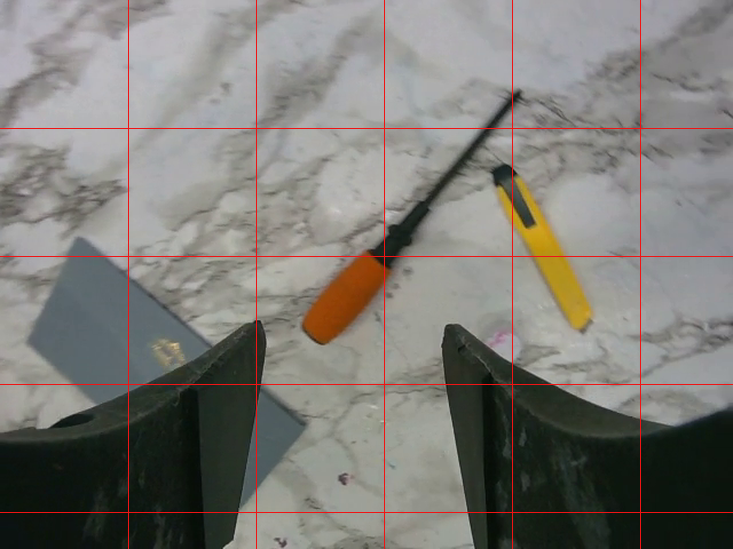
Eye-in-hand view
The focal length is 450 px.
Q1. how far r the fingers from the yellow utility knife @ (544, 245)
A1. The gap is 153 millimeters.

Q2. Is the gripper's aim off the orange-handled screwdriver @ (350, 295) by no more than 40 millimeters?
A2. No

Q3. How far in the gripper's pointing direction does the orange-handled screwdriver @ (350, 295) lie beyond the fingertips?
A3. About 84 millimeters along the axis.

